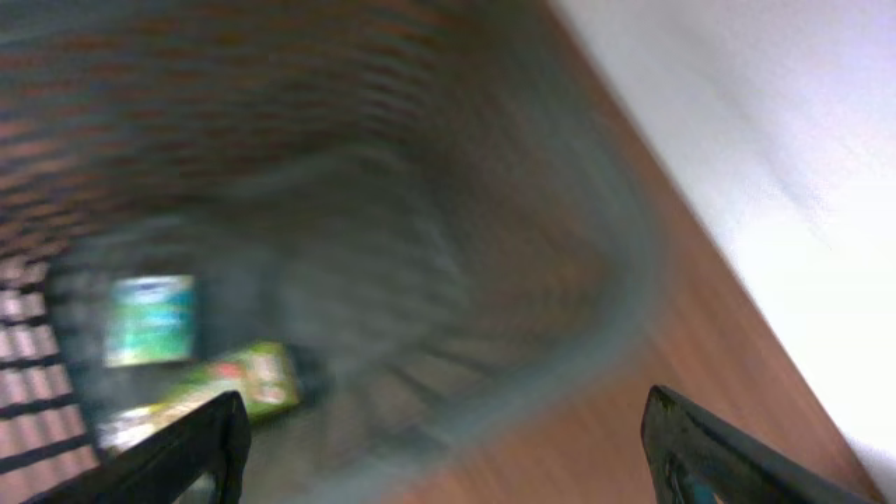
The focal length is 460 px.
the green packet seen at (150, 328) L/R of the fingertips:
left
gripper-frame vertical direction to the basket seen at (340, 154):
down
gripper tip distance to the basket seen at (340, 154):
43.3 centimetres
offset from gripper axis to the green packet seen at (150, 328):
27.0 centimetres left / 16.7 centimetres down
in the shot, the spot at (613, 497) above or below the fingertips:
below
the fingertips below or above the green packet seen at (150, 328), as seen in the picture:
below
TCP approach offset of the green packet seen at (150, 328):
26.3 centimetres
